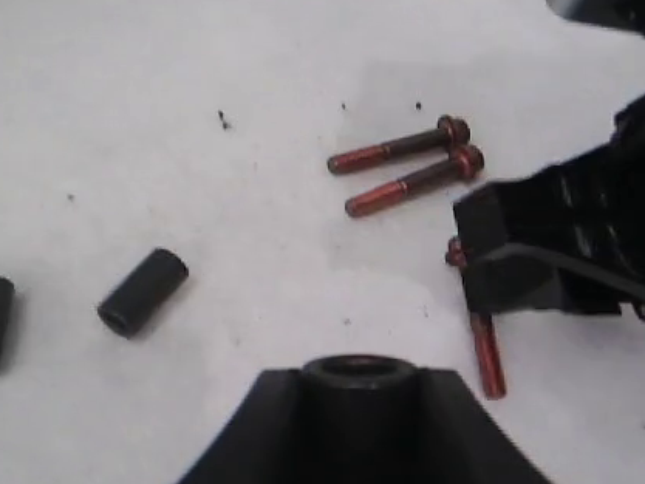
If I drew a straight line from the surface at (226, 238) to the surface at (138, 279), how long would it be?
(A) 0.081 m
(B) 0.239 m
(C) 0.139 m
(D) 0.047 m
(D) 0.047 m
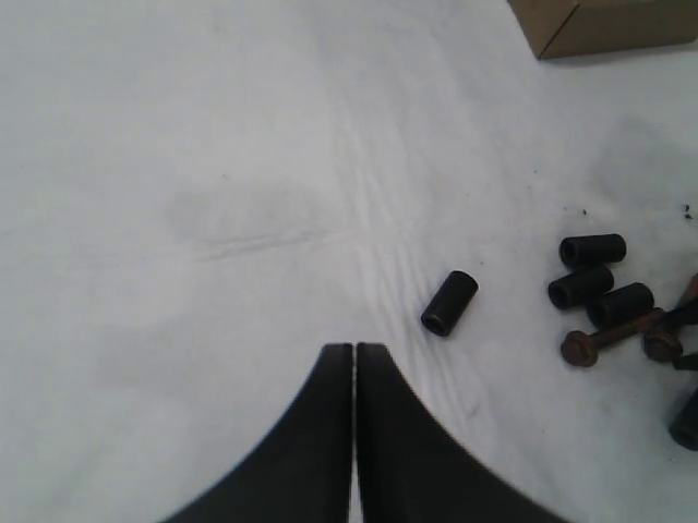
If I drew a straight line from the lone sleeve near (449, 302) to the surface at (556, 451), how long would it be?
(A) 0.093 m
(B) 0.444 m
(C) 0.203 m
(A) 0.093 m
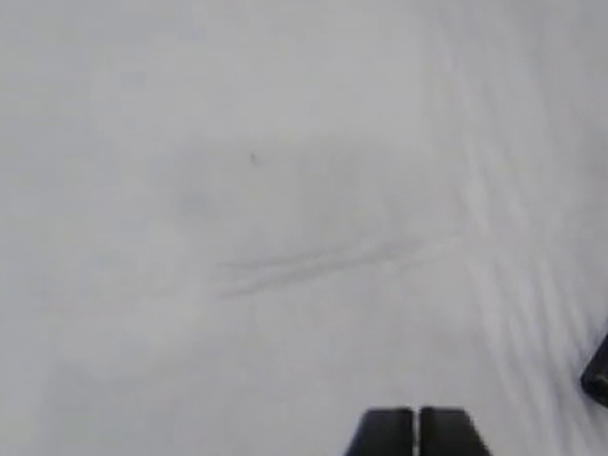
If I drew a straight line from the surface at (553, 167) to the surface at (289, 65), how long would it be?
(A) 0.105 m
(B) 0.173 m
(A) 0.105 m
